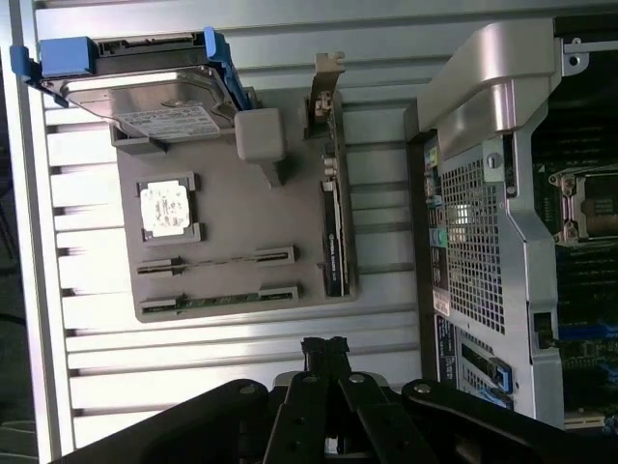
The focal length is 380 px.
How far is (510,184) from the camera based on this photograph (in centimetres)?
22.0

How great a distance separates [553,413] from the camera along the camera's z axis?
8.04 inches

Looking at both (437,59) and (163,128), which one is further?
(437,59)

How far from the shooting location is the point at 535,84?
20.4cm

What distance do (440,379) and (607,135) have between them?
0.904 ft

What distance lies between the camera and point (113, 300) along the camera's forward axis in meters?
0.371

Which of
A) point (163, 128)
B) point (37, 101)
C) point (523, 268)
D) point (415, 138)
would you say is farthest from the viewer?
point (37, 101)

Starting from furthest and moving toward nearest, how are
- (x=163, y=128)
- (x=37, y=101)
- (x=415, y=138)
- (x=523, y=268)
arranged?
(x=37, y=101)
(x=415, y=138)
(x=163, y=128)
(x=523, y=268)

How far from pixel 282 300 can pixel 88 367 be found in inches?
8.30

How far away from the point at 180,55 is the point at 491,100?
17.8 cm

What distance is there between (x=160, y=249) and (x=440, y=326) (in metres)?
0.273

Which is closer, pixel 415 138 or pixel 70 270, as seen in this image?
pixel 415 138

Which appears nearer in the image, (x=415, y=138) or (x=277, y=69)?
(x=415, y=138)

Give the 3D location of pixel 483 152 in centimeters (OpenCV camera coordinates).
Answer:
(10.1, -4.9, 21.7)

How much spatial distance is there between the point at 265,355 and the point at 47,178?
0.897ft

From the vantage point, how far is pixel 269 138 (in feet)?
0.736

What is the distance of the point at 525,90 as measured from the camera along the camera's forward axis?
0.204 m

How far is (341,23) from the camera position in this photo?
1.208ft

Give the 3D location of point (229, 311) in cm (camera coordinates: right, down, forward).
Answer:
(-7.4, 7.1, 36.0)

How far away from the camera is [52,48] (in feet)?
0.681

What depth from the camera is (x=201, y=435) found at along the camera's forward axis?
0.087 m

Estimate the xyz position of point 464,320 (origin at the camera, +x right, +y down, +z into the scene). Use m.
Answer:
(0.120, 0.064, 0.290)

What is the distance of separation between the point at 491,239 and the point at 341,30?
10.01 inches
